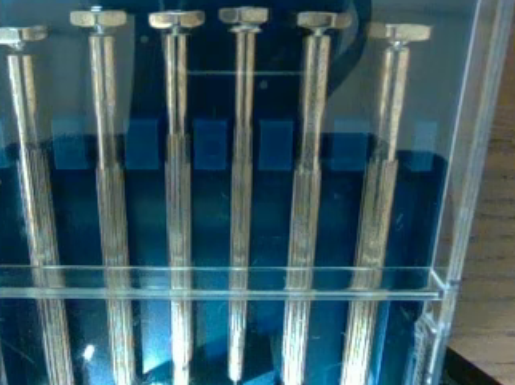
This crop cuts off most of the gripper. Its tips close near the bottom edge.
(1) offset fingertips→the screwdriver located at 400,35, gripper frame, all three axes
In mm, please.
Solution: 25 mm to the right, 61 mm up and 5 mm back
